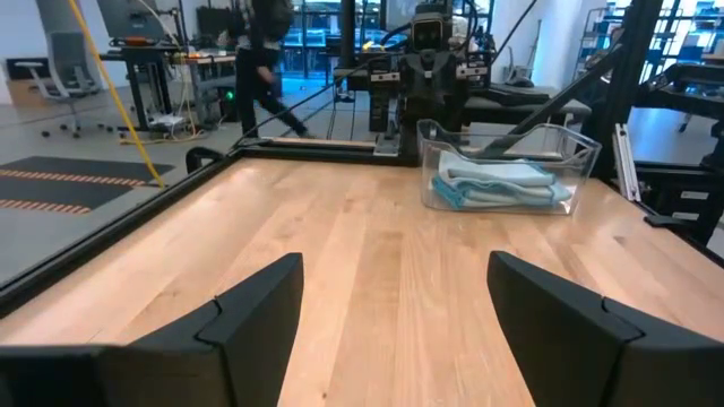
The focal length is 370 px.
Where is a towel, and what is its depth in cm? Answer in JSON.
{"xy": [522, 174], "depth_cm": 56.4}
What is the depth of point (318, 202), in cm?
56.9
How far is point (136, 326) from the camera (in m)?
0.32
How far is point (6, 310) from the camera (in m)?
0.33
